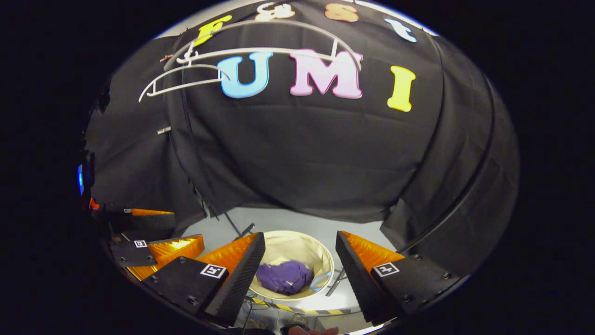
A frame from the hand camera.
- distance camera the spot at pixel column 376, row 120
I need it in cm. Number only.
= 63.6
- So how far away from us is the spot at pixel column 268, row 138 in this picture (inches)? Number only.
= 29.3
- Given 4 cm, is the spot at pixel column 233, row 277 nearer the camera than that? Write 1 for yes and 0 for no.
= 0
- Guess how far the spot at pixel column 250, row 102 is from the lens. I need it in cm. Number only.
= 63.3
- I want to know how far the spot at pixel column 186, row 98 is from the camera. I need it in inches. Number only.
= 23.5
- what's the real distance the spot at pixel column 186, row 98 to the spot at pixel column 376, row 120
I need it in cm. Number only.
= 108.8
